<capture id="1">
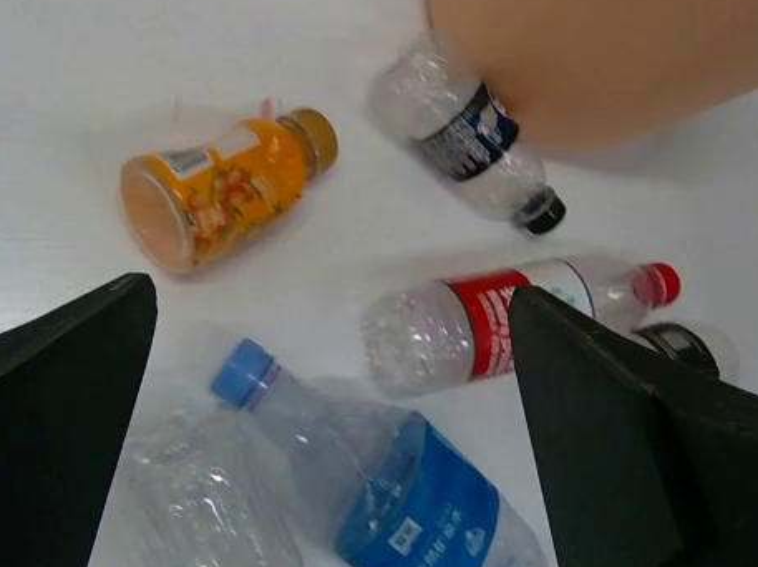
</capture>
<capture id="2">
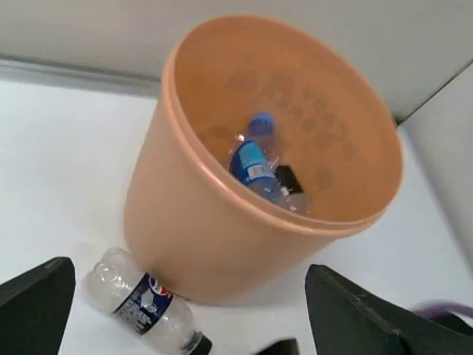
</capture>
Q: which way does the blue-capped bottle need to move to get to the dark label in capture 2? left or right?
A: Left.
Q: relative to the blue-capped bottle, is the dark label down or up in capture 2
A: Down.
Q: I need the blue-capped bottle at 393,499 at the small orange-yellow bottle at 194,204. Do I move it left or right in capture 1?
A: Left.
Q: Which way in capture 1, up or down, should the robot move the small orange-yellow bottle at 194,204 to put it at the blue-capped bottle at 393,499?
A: Down.
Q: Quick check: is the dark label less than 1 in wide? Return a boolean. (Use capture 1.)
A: False
